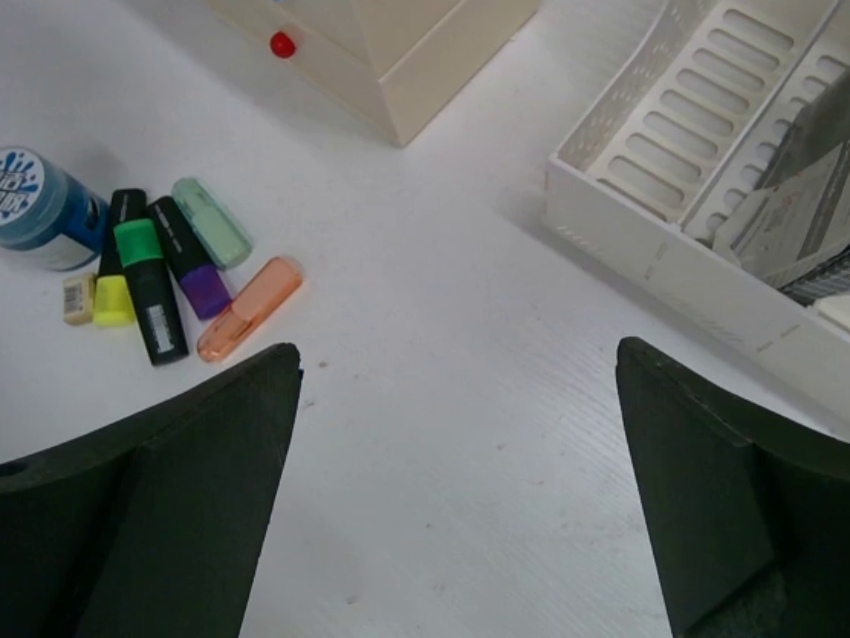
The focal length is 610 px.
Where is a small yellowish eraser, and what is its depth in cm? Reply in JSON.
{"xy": [80, 289], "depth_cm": 42.1}
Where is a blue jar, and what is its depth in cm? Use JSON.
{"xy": [42, 216], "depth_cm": 38.9}
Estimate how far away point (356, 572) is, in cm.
35.7
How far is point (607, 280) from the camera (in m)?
0.41
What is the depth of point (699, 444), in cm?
9.4
